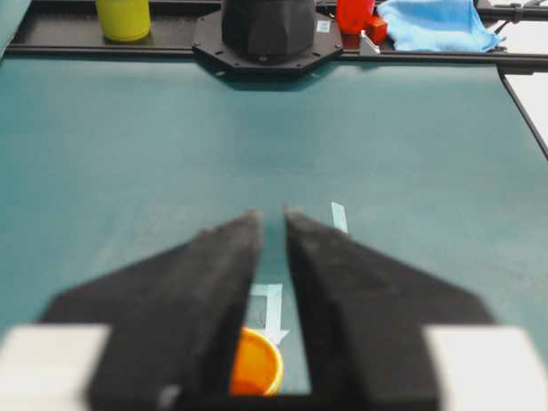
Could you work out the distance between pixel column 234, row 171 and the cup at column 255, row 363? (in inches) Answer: 9.5
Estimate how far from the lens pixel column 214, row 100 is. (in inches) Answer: 27.0
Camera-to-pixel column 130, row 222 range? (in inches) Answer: 20.4
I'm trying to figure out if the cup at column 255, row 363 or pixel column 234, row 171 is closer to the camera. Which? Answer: cup at column 255, row 363
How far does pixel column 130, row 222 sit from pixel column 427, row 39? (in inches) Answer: 21.0
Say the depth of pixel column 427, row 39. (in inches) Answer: 32.5
